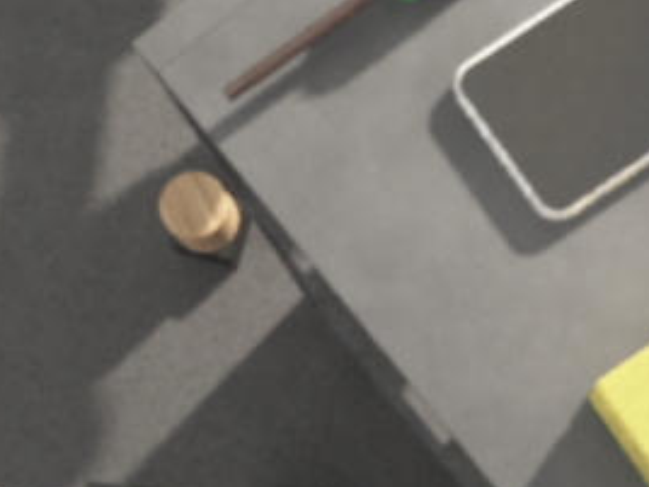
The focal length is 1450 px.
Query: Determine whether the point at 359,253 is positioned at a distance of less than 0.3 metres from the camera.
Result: No
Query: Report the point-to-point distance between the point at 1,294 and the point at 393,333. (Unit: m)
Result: 0.732 metres
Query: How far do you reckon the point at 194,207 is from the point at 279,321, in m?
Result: 0.139 metres
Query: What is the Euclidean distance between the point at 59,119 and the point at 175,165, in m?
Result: 0.110 metres
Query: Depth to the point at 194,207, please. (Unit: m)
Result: 1.109 metres
